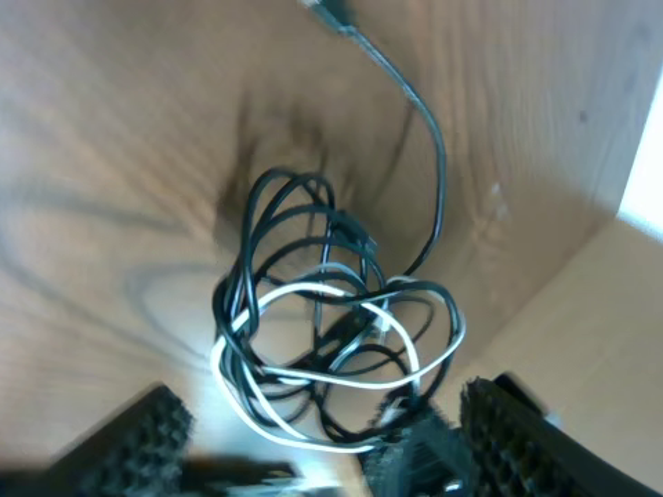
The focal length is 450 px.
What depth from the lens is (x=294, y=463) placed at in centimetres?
63.7

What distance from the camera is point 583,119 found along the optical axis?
53.0cm

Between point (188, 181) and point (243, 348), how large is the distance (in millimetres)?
95

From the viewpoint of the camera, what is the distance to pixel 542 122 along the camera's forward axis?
1.530ft

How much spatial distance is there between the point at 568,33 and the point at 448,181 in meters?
0.16

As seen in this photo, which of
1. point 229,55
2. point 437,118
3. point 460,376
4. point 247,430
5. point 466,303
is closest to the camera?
point 229,55

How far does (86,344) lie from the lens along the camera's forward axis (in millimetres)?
268

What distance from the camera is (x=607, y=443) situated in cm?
80.0

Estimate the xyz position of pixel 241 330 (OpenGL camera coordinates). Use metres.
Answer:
(-0.045, -0.041, -0.223)

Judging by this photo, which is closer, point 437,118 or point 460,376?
point 437,118

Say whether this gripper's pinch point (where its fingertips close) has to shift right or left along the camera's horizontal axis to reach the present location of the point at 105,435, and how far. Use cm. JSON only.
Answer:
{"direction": "left", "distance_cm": 3.2}

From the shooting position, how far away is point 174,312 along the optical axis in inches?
11.77

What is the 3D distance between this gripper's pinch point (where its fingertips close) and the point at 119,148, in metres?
0.17

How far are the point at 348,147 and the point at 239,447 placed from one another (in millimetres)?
361

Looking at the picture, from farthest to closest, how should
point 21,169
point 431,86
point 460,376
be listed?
point 460,376 > point 431,86 > point 21,169

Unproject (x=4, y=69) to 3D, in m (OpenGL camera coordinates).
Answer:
(-0.123, 0.067, -0.163)

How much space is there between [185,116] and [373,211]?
190mm

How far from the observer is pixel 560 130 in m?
0.51

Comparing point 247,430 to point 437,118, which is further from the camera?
point 247,430

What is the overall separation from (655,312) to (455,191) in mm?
658

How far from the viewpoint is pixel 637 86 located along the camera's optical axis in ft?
1.89

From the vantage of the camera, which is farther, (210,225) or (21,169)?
(210,225)

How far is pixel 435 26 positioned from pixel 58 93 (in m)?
0.22

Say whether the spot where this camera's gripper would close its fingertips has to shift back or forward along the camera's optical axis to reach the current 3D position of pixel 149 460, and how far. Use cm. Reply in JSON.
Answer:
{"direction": "back", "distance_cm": 1.9}

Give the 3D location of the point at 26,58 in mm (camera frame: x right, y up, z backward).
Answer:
(-116, 72, -165)

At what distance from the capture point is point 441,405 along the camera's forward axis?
0.93 metres

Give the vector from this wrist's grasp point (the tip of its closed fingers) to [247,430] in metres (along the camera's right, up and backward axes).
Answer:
(-0.086, -0.161, -0.381)
